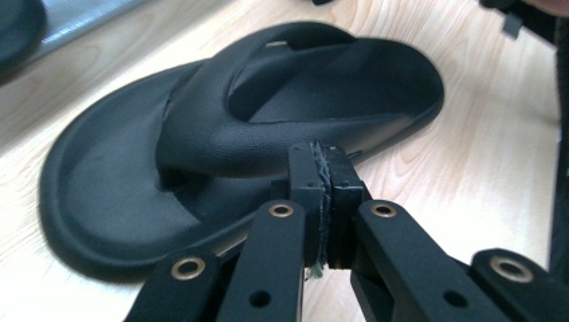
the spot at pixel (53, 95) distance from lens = 17.5 cm
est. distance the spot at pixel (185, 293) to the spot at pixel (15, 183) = 15.7 cm
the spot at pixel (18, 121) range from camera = 16.4 cm
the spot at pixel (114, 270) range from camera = 12.0 cm
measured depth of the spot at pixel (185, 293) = 5.2 cm
